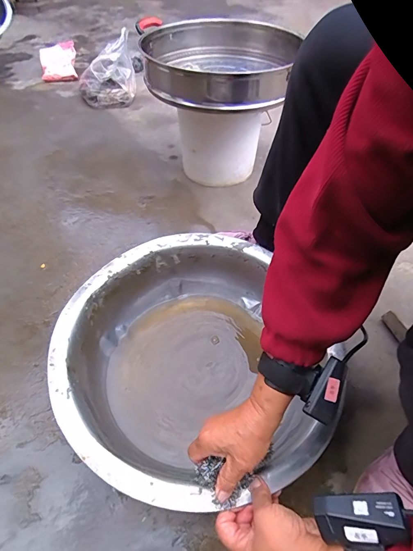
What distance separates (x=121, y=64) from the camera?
48.90 inches

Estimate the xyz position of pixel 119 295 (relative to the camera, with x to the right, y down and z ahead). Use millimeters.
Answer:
(-162, 37, 612)

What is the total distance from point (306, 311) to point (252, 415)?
13.3 cm

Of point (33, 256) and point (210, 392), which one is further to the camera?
point (33, 256)

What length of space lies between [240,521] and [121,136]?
1168mm

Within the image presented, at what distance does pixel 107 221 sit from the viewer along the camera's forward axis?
2.858 feet

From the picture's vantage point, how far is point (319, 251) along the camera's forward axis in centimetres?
31.9

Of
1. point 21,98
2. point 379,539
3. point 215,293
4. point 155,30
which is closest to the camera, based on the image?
point 379,539

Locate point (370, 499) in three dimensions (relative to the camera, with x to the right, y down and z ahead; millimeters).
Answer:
(138, 189, 276)

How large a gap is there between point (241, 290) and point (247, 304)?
3.3cm

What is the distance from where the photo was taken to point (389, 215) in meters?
0.292

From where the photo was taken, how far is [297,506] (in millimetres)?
480

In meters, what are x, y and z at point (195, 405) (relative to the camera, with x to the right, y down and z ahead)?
(-0.019, 0.226, 0.568)

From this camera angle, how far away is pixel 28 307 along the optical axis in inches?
26.95

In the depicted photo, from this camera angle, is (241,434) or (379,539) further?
(241,434)

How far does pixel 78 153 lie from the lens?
1086 millimetres

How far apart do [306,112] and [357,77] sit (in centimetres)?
18.4

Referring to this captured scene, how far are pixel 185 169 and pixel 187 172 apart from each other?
0.012 meters

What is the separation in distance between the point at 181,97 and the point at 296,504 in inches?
33.03

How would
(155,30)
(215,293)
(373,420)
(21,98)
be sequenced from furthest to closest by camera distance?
(21,98) → (155,30) → (215,293) → (373,420)

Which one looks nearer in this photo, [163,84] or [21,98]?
[163,84]

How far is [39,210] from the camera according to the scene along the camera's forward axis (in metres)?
0.904

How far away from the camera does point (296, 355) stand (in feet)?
1.139
